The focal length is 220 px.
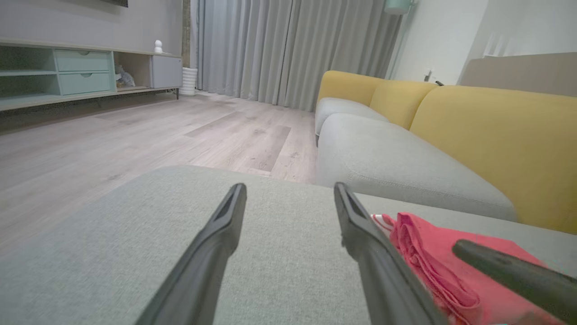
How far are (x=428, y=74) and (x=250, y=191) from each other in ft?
7.777

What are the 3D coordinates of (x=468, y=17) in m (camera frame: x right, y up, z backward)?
(1.360, 1.164, -1.577)

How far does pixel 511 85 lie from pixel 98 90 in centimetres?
273.1

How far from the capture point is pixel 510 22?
4.581 ft

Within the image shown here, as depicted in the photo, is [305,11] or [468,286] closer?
[468,286]

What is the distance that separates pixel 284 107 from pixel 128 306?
3660 millimetres

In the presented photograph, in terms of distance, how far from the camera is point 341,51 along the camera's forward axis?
3.271 meters

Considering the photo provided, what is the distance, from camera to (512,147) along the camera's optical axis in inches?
29.19

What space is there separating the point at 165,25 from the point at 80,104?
4.789 feet

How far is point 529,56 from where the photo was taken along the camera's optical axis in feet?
3.446

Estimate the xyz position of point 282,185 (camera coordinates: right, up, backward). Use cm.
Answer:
(-1.1, -2.6, -42.4)

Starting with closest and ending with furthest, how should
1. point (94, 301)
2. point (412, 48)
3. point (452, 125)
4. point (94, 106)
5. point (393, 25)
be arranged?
point (94, 301)
point (452, 125)
point (94, 106)
point (412, 48)
point (393, 25)

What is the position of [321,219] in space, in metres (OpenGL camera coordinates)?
(0.048, -0.069, -0.320)

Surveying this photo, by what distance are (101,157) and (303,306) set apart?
136.4 centimetres

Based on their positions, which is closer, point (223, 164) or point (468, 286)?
point (468, 286)

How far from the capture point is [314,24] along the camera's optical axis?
10.408 feet

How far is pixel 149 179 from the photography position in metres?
0.374

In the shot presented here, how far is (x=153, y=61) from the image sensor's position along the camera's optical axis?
2.129 metres

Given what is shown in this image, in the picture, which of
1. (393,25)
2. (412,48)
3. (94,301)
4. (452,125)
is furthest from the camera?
(393,25)

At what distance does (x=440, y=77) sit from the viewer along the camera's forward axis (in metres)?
1.823

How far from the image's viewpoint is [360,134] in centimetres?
96.8

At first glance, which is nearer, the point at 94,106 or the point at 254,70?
the point at 94,106

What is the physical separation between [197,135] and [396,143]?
4.544 ft
